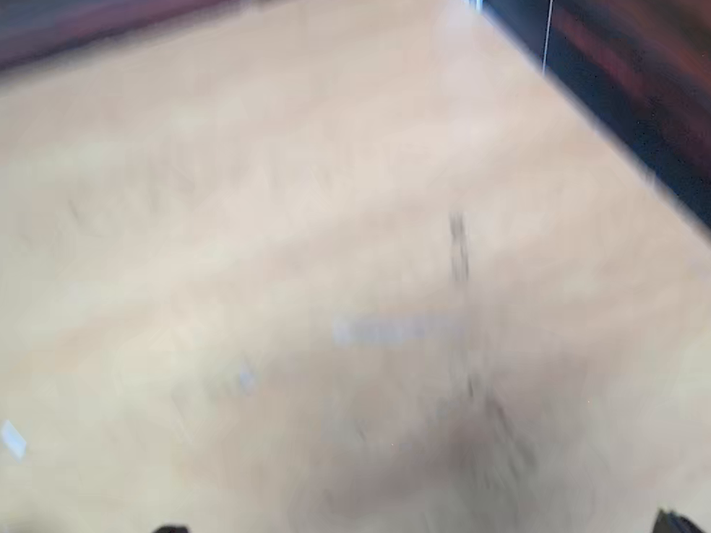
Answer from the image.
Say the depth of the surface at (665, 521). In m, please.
0.088 meters
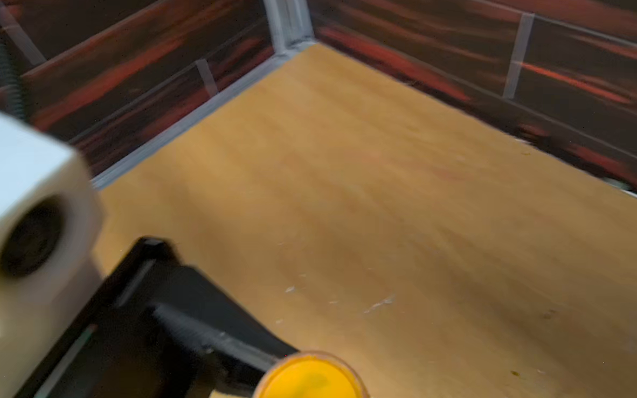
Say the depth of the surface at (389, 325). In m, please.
0.377 meters
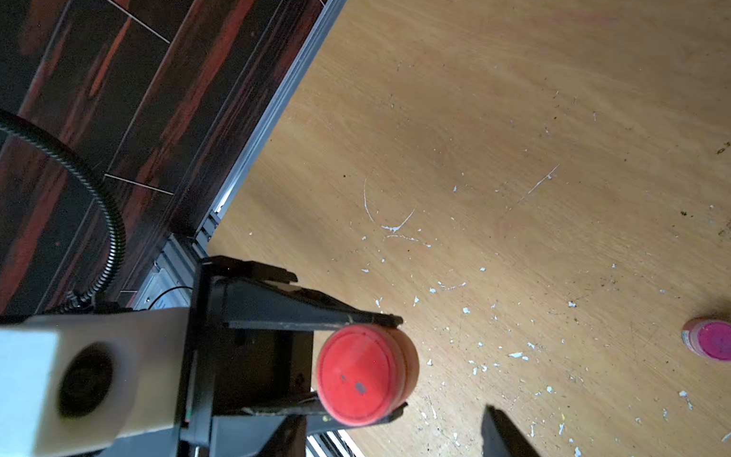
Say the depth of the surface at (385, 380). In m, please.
0.110 meters
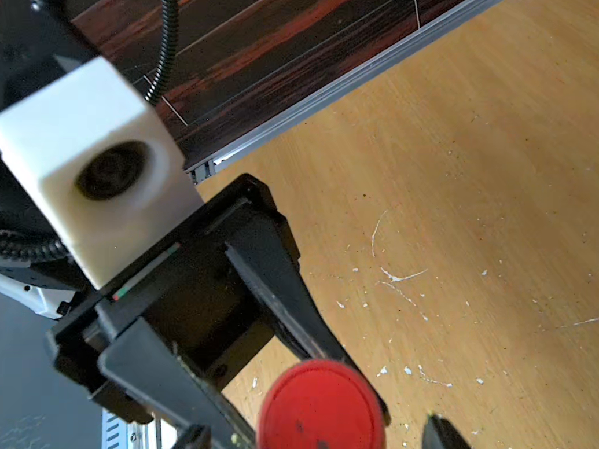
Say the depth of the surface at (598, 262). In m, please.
0.380 meters
